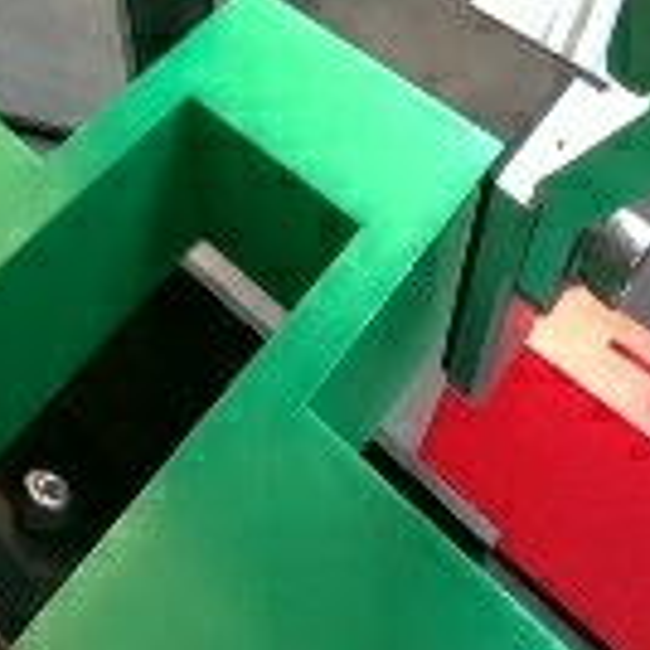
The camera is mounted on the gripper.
Which one is less deep in the scene, the spot at (448,283) or the spot at (492,618)? Reply in plain English.
the spot at (492,618)
Which one is less deep in the scene, the spot at (531,429) or the spot at (254,60)? Reply in plain English.
the spot at (254,60)
Which one is less deep in the scene, the spot at (308,104) or the spot at (468,36)? Reply in plain English.
the spot at (308,104)
